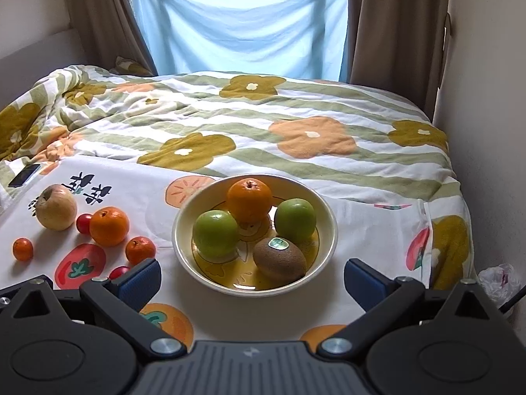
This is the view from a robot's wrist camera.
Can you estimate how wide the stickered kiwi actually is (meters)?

0.047

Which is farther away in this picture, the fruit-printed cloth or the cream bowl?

cream bowl

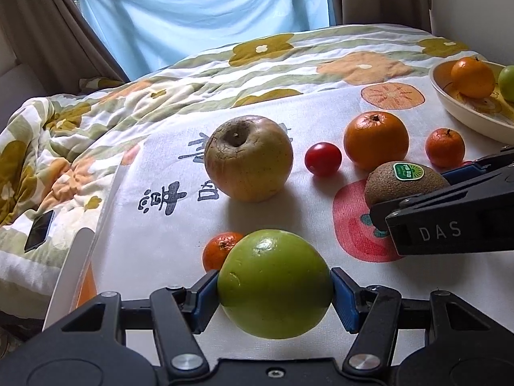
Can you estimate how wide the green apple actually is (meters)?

0.052

